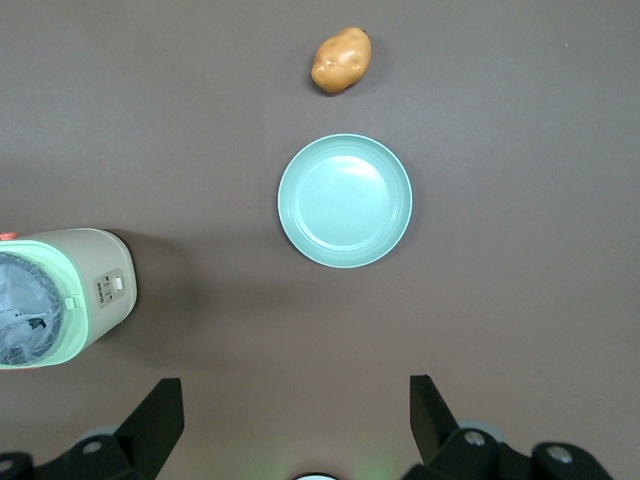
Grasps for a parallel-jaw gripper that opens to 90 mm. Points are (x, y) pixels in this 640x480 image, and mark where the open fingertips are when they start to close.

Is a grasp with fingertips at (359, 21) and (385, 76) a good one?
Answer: No

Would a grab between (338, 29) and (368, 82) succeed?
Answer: Yes

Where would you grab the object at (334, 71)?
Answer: [[326, 35], [356, 91]]

